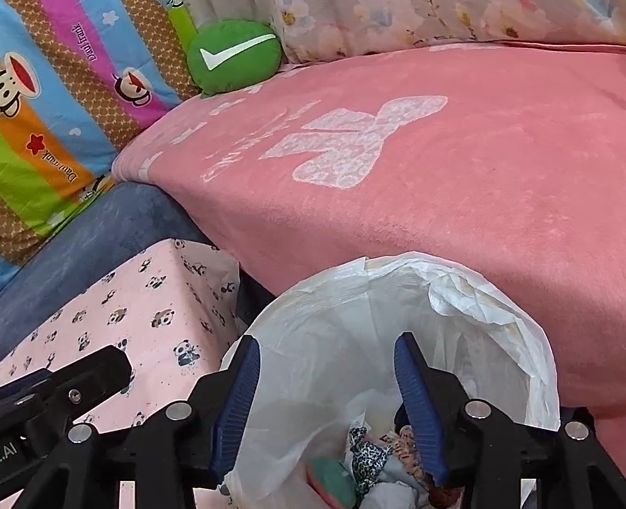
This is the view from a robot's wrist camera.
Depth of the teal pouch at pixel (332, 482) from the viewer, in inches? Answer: Its depth is about 12.4 in.
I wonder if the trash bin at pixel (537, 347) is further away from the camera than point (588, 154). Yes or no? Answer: no
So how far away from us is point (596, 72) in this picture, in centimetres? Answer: Depth: 39.5 cm.
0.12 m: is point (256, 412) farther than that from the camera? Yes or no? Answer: yes
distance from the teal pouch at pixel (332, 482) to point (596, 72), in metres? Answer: They're about 0.748 m apart.
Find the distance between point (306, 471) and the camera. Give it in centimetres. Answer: Roughly 31.4 cm from the viewpoint.
